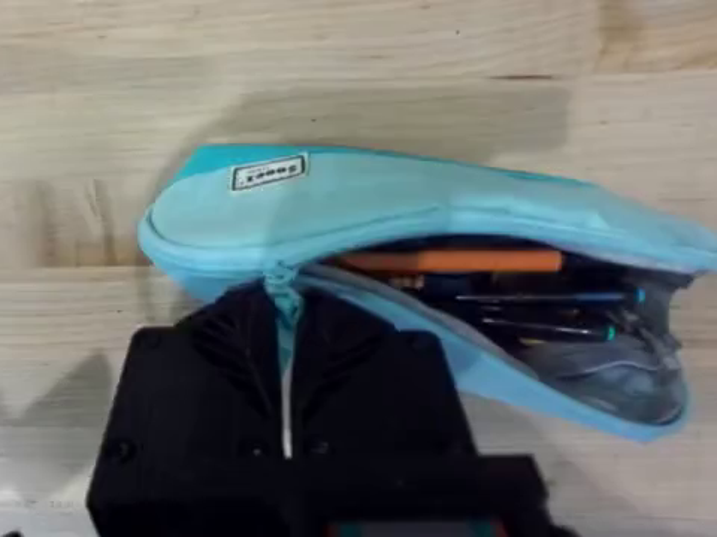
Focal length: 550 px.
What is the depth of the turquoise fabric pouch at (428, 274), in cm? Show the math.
Real span: about 22.5 cm
Edges: (144, 219), (667, 321)
Span in pixels = sqrt((667 - 144)^2 + (321 - 219)^2) = 533 px
Depth = focal length * real span / span in pixels = 550 * 22.5 / 533 = 23.2 cm
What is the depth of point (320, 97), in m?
0.270
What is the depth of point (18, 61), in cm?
27.7
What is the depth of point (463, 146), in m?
0.269
